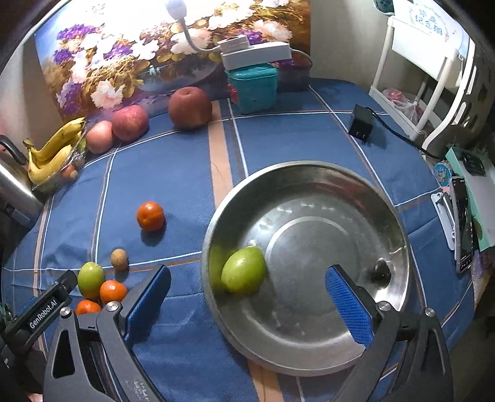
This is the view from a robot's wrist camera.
x, y, z in centimeters of the green apple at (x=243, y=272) relative to the camera (x right, y forward, z up)?
(-0.3, 16.3, -5.3)
Tell me the x, y and z of the black adapter as seen from the camera, in centimeters, with x right, y forward, z up.
(19.7, 25.7, 15.1)
